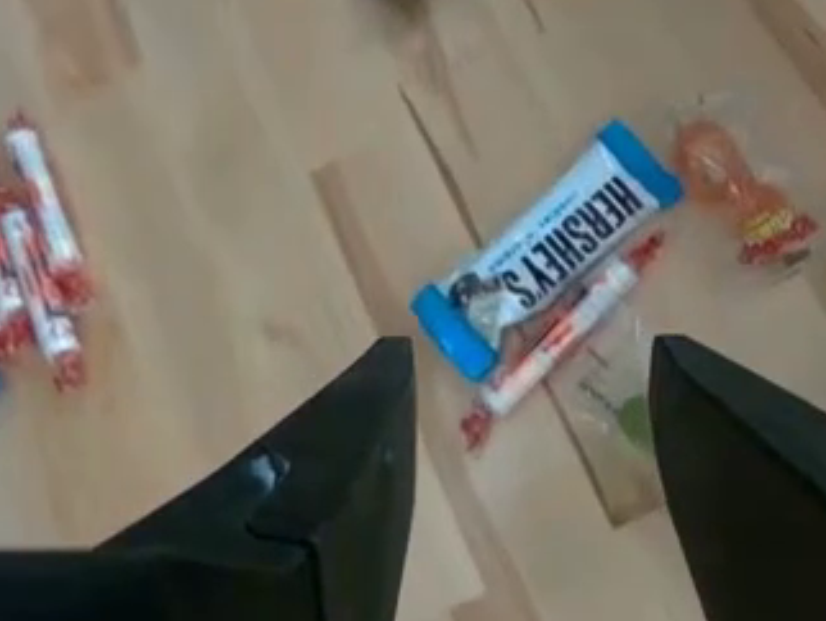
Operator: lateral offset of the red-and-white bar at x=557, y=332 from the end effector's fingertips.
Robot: Right by 0.6 inches
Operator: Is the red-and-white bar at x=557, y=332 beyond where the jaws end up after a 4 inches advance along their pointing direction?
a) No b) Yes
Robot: b)
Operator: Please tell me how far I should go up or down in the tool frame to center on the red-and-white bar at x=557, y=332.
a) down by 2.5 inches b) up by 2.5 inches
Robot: a)
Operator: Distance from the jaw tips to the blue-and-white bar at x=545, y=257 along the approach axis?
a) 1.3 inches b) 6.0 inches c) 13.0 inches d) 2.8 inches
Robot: b)
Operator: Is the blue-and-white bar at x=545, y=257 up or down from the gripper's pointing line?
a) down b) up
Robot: a)
